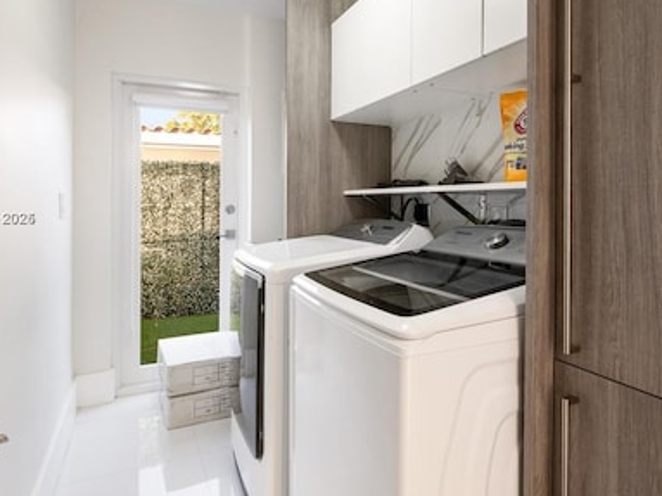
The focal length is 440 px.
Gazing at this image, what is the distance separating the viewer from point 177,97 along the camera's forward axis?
3.19 meters

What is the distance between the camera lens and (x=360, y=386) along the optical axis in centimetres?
107

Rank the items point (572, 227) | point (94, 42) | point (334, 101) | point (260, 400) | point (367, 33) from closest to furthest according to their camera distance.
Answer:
point (572, 227)
point (260, 400)
point (367, 33)
point (334, 101)
point (94, 42)

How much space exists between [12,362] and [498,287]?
1.49 m

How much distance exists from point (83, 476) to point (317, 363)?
166 cm

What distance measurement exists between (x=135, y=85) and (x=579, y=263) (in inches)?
123

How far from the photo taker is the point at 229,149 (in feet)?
11.1

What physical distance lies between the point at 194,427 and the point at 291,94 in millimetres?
1970

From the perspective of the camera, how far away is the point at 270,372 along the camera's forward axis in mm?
1650

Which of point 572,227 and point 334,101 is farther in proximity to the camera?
point 334,101

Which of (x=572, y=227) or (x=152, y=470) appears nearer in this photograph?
(x=572, y=227)

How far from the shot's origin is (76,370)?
3012 mm

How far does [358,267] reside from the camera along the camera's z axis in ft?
5.16

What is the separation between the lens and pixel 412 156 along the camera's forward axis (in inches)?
96.0

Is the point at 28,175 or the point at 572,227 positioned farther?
the point at 28,175

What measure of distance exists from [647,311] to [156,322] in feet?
10.4

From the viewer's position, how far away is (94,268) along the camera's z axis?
3.04 m

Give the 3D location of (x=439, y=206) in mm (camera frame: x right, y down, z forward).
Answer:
(562, -215, 2197)

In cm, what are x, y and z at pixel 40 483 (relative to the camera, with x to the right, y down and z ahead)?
(-114, 93, 194)

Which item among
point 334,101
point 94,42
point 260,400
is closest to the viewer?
point 260,400

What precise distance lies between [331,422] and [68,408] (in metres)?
2.09

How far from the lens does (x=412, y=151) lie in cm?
244

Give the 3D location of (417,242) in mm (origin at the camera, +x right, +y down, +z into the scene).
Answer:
(378, -27, 1870)
